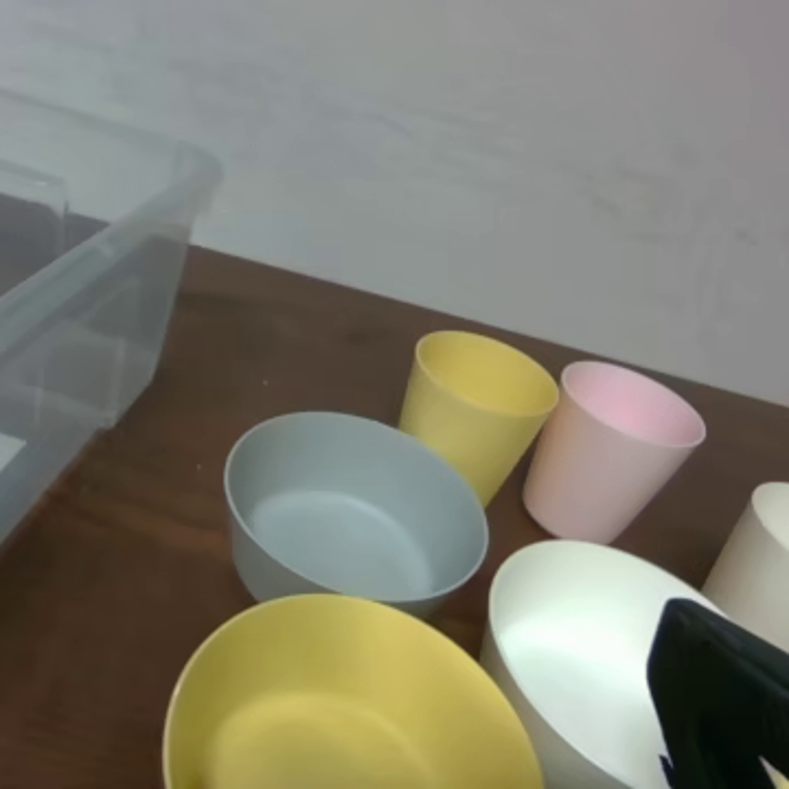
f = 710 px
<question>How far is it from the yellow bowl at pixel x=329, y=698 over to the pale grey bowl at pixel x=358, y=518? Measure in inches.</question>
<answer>4.4 in.</answer>
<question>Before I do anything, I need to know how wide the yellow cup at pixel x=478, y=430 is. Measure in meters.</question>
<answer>0.068 m.</answer>
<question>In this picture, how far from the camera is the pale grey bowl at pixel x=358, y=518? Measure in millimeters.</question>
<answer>366 mm.</answer>
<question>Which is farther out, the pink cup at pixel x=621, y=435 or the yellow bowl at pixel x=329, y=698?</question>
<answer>The pink cup.</answer>
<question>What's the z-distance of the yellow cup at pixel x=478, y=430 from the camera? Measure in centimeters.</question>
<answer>34.1 cm.</answer>
